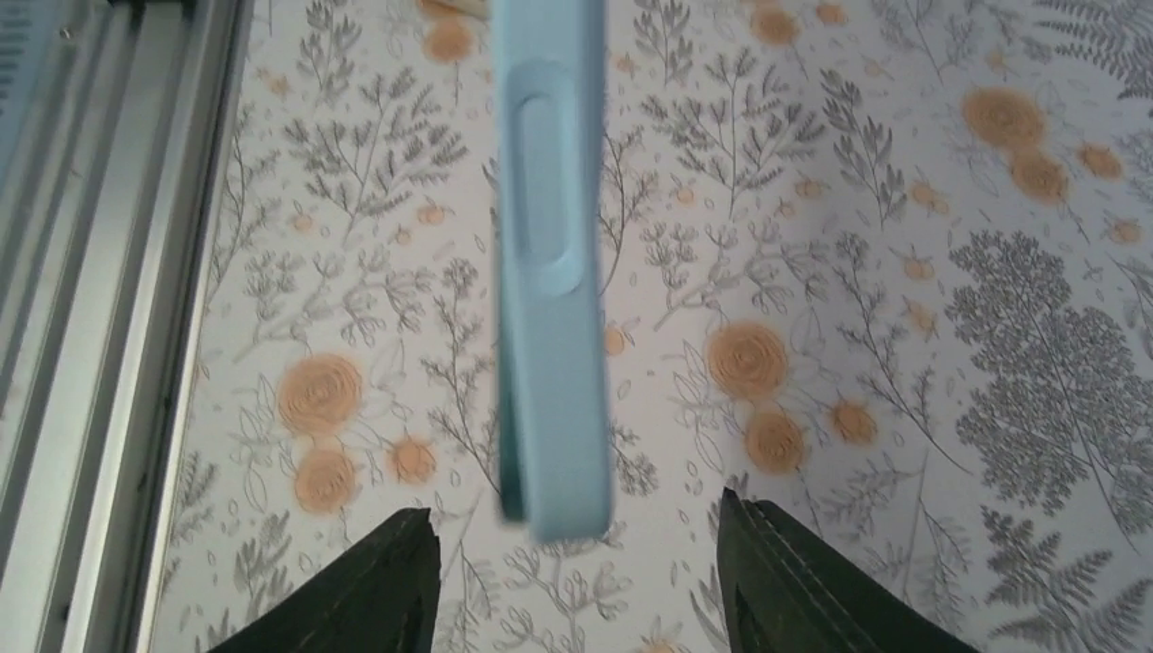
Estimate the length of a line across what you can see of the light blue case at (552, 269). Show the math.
Real size ≈ 1.2 cm
Edge pixels: (499, 271), (598, 269)
Size in the image = √((598 - 499)² + (271 - 269)²) = 99 px
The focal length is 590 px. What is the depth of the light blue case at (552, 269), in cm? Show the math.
Depth = focal length × real size / size in the image = 590 × 1.2 / 99 = 7.2 cm
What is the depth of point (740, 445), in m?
0.266
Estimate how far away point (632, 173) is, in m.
0.319
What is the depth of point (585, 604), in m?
0.242
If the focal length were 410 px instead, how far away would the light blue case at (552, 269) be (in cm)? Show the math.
Depth = focal length × real size / size in the image = 410 × 1.2 / 99 = 5.0 cm
